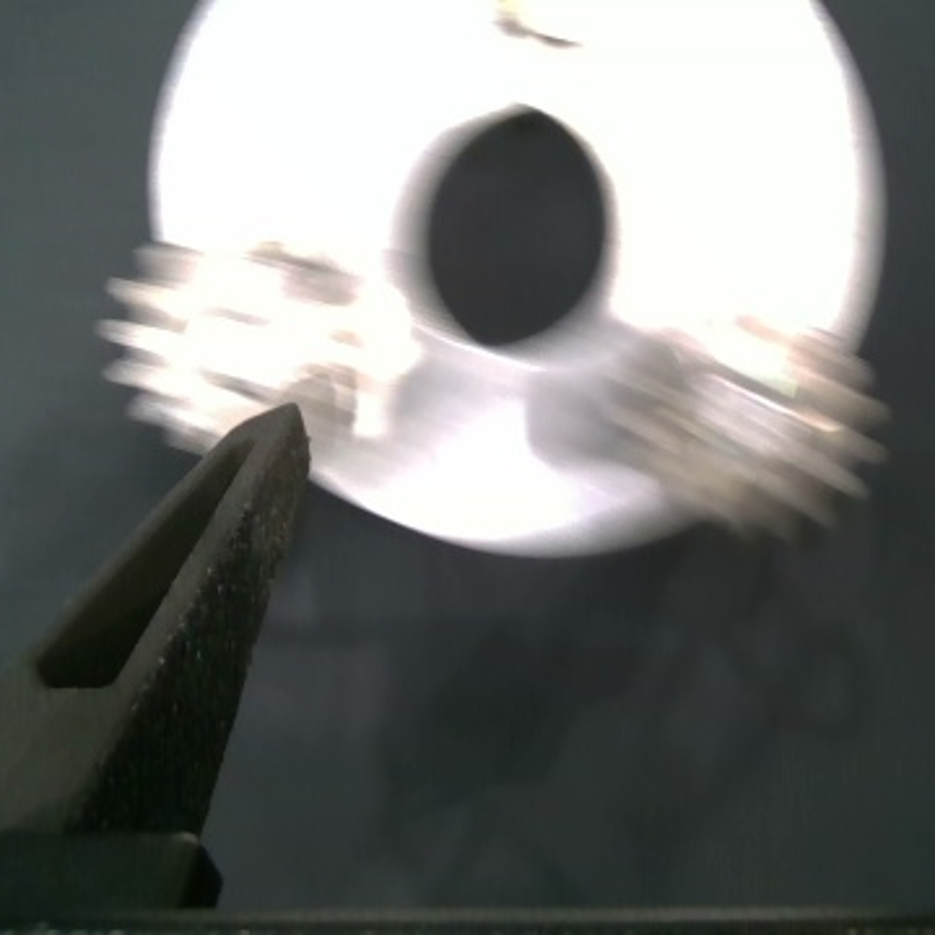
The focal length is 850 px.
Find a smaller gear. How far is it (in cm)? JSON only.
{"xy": [746, 416], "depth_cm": 17.5}
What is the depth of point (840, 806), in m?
0.229
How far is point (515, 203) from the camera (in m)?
0.180
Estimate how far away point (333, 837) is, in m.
0.224
